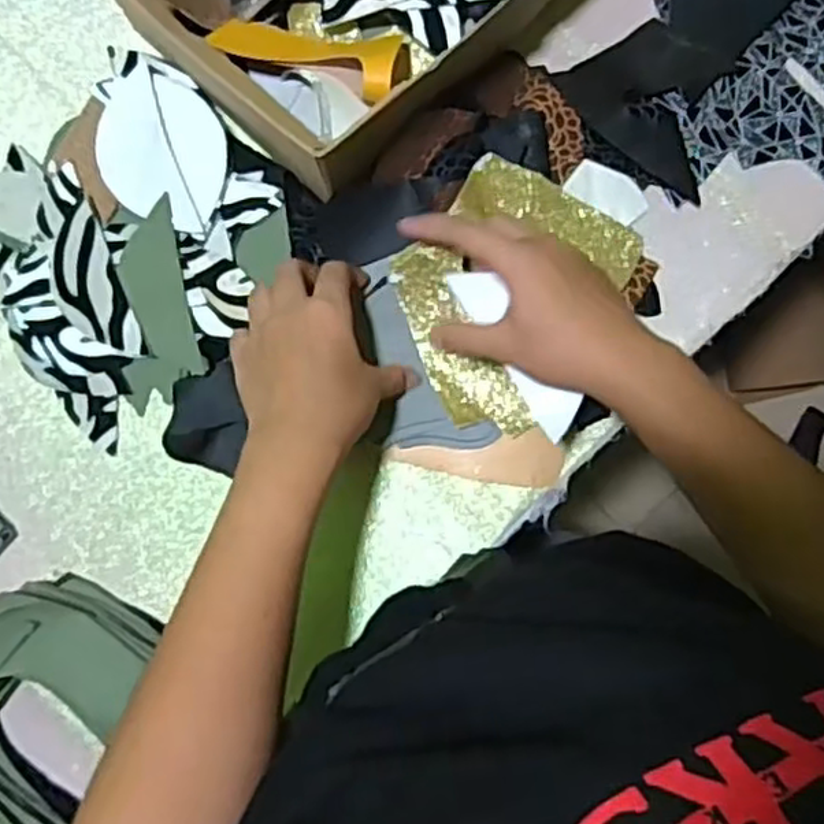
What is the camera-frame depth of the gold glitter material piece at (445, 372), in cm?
51.9
